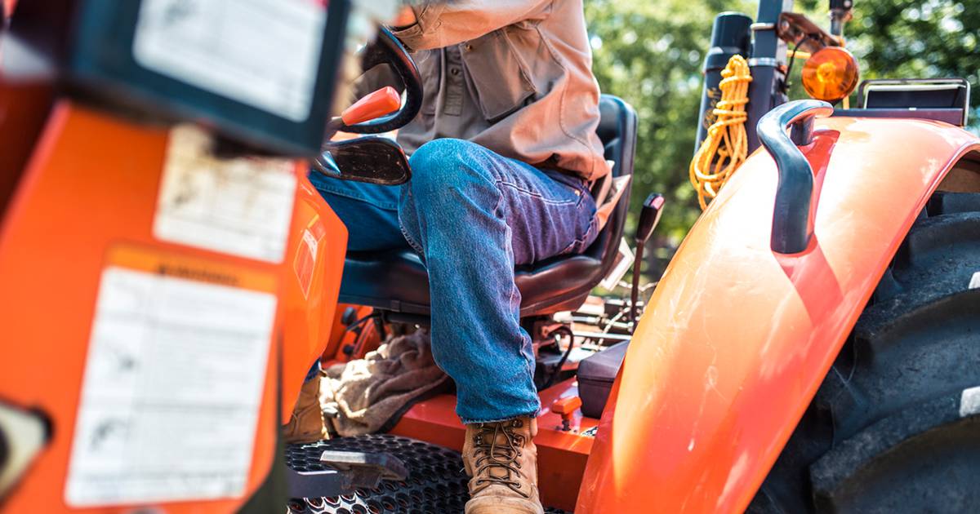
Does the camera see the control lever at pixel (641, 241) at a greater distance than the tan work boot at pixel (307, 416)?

yes

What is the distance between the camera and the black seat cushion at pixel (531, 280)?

221 cm

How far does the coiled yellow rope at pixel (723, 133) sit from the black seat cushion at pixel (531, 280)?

47 cm

